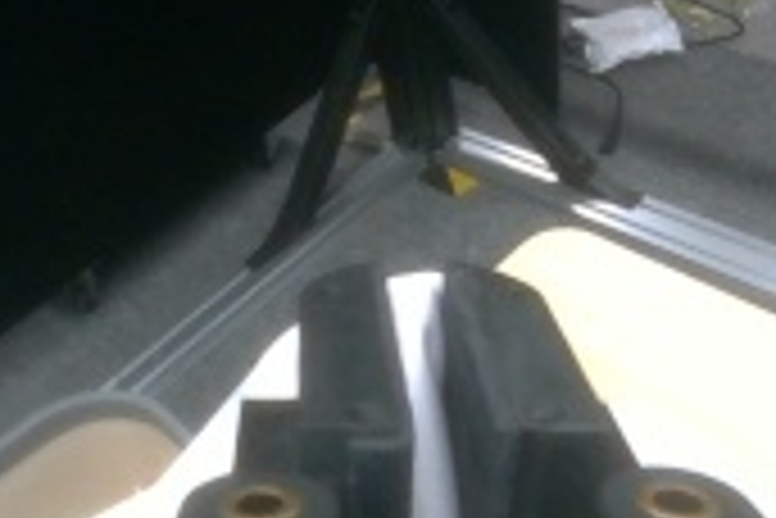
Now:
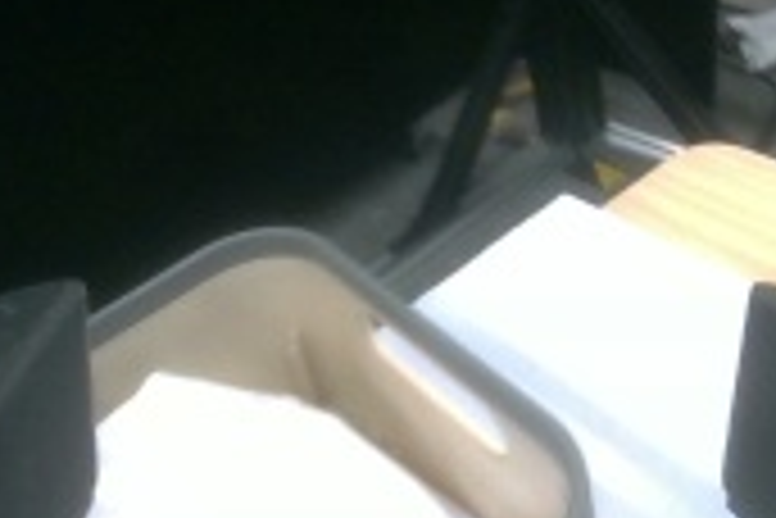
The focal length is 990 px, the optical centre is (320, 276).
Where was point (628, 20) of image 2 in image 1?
[475, 30]
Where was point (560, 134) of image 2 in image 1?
[413, 139]
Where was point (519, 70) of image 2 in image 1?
[371, 74]
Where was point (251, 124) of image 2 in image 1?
[97, 145]
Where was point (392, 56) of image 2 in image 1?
[241, 68]
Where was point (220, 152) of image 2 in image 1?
[64, 175]
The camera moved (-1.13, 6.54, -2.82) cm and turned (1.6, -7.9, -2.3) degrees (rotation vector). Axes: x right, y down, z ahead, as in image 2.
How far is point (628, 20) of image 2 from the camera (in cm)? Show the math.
In image 1: (475, 30)
Lens distortion: small
With the camera's turn undone = (475, 30) rotated by (-1.6, 7.9, 2.3) degrees = (627, 61)
Parallax in y = 61 - 20 = 41 px
Pixels from centre = 61 - 276 = -215 px
Depth = (focal length * move down - pixels from centre * move ahead) / parallax = (990 * 6.54 - (-215) * (-2.82)) / 41 = (6474.6 - 606.3) / 41 = 5868.3 / 41 = 143.1 cm
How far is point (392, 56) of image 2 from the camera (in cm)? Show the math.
In image 1: (241, 68)
Lens distortion: small
With the camera's turn undone = (241, 68) rotated by (-1.6, 7.9, 2.3) degrees = (386, 97)
Parallax in y = 97 - 56 = 41 px
Pixels from centre = 97 - 276 = -179 px
Depth = (focal length * move down - pixels from centre * move ahead) / parallax = (990 * 6.54 - (-179) * (-2.82)) / 41 = (6474.6 - 504.78) / 41 = 5969.82 / 41 = 145.6 cm
